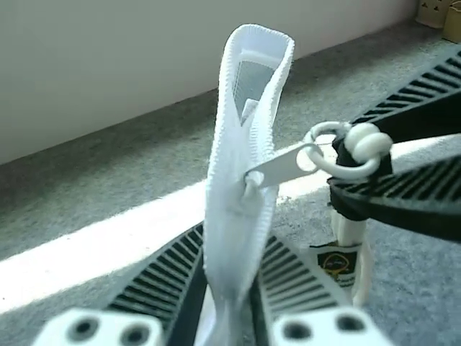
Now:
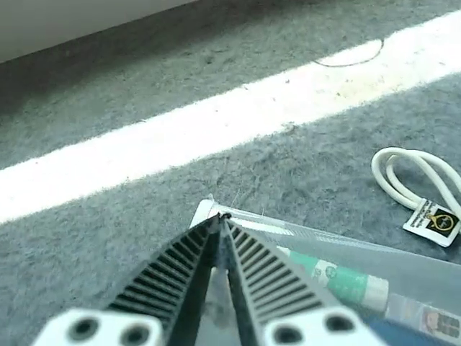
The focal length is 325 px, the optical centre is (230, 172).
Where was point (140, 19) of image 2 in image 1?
[154, 111]
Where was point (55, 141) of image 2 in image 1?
[84, 219]
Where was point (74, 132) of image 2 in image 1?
[101, 211]
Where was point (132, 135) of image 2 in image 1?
[151, 211]
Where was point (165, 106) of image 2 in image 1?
[178, 184]
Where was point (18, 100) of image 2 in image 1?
[51, 184]
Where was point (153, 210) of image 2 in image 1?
hidden
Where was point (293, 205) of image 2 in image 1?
hidden
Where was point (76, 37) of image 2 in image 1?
[101, 128]
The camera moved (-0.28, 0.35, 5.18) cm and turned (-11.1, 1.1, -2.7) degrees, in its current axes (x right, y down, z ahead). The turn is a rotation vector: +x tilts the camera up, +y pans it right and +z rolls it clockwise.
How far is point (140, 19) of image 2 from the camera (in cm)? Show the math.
Match in image 1: (154, 111)
Lens distortion: small
Without the rotation = (154, 111) rotated by (11.1, -1.1, 2.7) degrees = (147, 38)
Shift in y = 38 - 19 = 19 px
Pixels from centre = 38 - 172 = -134 px
Depth = (focal length * move down - pixels from centre * move ahead) / shift = (325 * 0.35 - (-134) * 5.18) / 19 = (113.75 - (-694.12)) / 19 = 807.87 / 19 = 42.5 cm
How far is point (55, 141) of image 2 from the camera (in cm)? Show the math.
Match in image 1: (84, 219)
Lens distortion: small
Without the rotation = (84, 219) rotated by (11.1, -1.1, 2.7) degrees = (77, 149)
Shift in x = 77 - 55 = 22 px
Pixels from centre = 77 - 230 = -153 px
Depth = (focal length * move right - pixels from centre * move ahead) / shift = (325 * (-0.28) - (-153) * 5.18) / 22 = (-91 - (-792.54)) / 22 = 701.54 / 22 = 31.9 cm
